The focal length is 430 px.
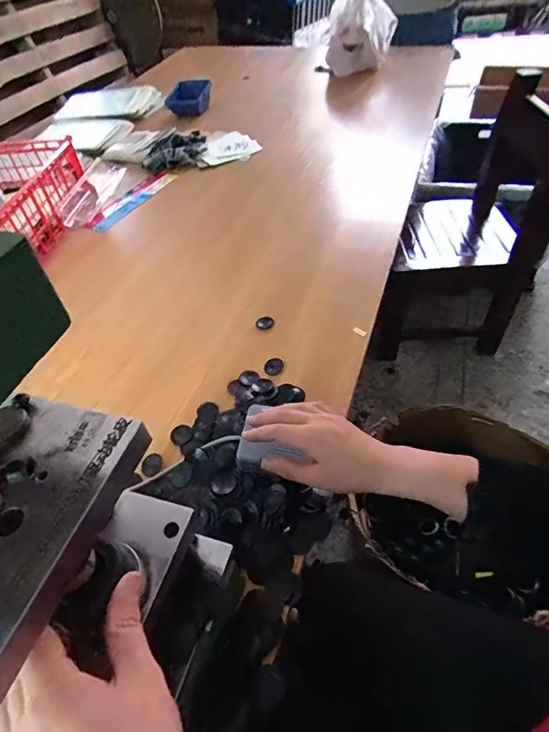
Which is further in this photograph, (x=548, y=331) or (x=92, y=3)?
(x=92, y=3)

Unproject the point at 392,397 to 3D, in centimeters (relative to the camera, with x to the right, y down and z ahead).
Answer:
(38.5, 10.3, 139.7)

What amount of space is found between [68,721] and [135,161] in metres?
1.21

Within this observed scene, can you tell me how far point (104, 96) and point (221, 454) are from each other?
1.43 metres

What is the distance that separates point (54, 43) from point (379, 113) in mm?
1675

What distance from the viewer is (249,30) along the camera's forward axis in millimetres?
2123

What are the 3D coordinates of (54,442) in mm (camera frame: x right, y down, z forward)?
(-120, 42, 234)

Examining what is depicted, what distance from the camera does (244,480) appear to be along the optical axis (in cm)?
49.7

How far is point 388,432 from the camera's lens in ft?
3.27

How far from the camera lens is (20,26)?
1.85m

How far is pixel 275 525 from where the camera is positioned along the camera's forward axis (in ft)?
1.52

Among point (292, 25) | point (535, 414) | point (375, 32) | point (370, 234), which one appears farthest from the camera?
point (292, 25)

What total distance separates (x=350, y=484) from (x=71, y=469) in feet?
0.87

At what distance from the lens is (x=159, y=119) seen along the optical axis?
1377 mm

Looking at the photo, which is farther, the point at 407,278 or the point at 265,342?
the point at 407,278

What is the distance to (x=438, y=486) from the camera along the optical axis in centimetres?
39.7

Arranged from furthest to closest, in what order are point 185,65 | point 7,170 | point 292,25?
point 292,25 > point 185,65 > point 7,170

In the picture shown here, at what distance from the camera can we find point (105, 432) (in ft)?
0.78

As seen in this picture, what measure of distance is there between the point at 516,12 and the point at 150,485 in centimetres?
129.0

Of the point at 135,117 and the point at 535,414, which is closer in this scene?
the point at 535,414

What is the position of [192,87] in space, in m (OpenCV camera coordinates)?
(-0.248, -0.844, 1.301)

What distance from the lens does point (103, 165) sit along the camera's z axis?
3.705ft

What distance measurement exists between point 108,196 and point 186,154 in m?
0.23
